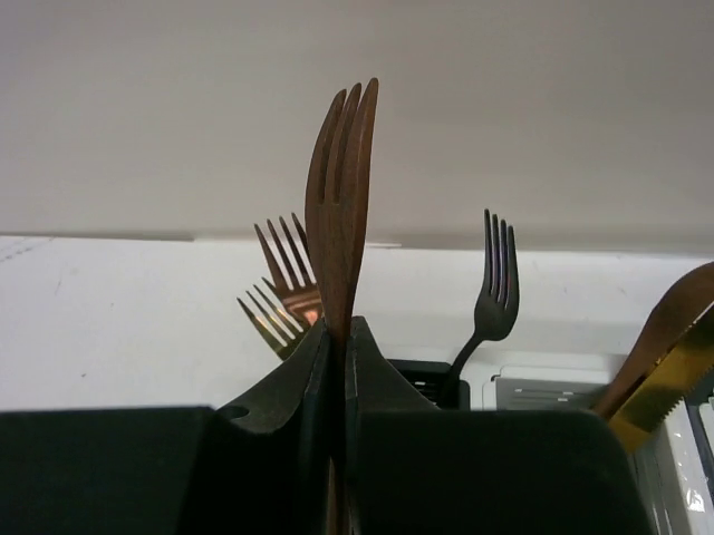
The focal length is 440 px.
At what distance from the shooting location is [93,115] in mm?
348

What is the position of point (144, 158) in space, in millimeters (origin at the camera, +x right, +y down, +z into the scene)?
(-187, -98, 382)

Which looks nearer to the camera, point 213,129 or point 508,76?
point 508,76

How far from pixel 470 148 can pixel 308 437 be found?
30.3 cm

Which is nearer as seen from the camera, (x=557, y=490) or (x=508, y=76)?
(x=557, y=490)

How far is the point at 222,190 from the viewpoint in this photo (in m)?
0.405

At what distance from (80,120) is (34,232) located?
0.236 meters

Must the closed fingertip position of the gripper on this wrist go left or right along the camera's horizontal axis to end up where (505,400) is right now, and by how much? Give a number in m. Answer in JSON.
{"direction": "right", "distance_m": 0.081}

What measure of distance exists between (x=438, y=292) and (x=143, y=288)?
0.990ft

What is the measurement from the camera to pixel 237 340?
1.328 ft

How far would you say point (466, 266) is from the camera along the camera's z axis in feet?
1.344

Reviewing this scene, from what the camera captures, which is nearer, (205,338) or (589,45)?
(589,45)

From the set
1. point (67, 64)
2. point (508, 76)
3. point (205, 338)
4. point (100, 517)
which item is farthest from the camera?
point (205, 338)

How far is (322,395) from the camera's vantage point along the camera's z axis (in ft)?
0.284

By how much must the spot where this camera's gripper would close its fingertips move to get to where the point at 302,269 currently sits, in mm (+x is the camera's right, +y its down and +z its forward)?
(-23, -20, 69)

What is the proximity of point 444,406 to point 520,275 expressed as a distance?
211mm

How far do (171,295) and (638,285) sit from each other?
17.16 inches

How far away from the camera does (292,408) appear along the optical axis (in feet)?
0.247

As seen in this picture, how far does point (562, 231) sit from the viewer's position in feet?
1.292

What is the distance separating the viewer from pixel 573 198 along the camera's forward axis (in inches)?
14.12

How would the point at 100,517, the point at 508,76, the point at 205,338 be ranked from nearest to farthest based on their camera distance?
the point at 100,517 → the point at 508,76 → the point at 205,338

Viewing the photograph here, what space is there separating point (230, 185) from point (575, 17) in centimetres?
29.1

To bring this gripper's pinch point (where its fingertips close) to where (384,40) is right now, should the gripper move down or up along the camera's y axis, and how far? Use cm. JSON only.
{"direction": "up", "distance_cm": 16.0}

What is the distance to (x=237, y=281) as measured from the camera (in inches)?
17.39

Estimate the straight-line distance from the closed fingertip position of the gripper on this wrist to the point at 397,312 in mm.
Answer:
249

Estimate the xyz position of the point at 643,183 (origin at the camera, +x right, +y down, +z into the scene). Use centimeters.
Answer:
(21.8, -6.7, 33.5)

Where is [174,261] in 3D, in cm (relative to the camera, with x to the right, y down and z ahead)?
(-19.7, -1.0, 47.0)
